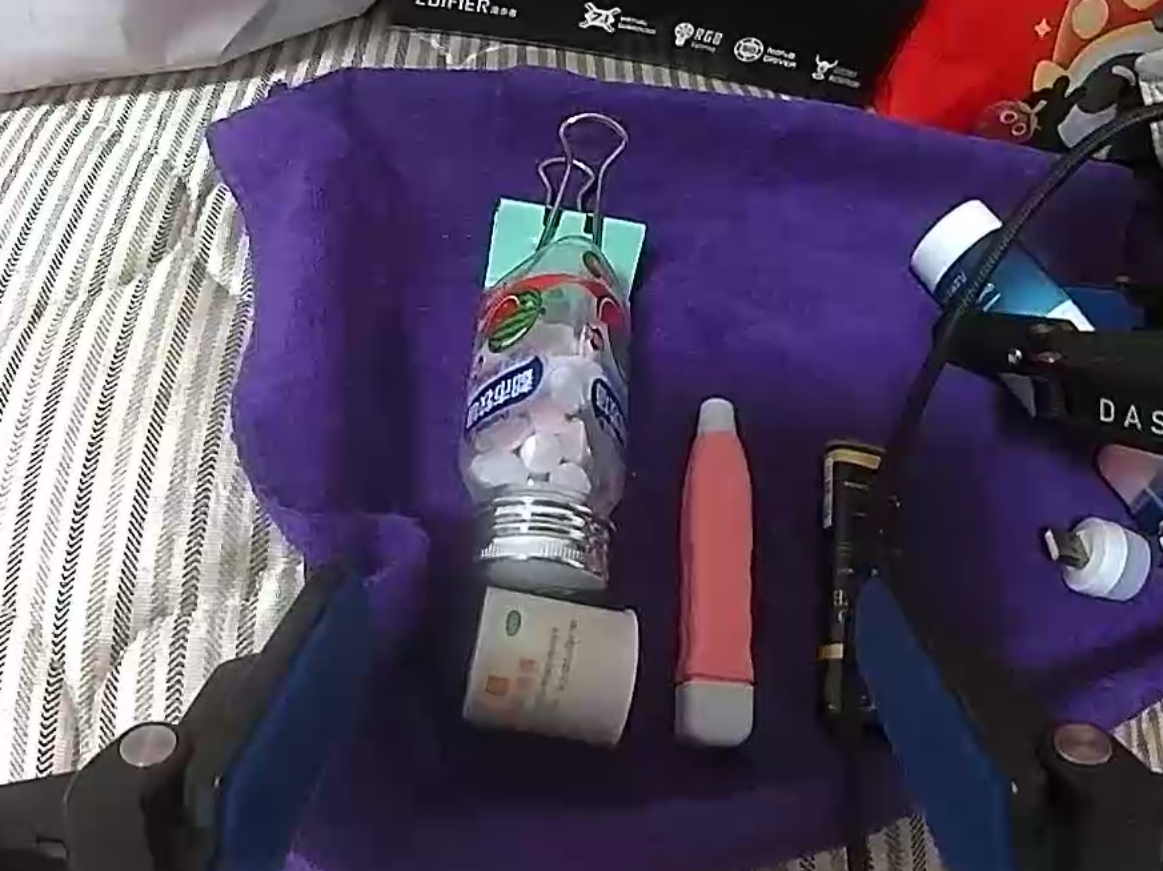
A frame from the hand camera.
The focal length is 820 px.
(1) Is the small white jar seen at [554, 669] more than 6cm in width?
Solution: no
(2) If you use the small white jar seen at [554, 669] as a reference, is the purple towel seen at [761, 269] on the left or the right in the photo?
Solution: right
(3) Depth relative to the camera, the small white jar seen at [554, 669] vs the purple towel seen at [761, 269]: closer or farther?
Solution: closer
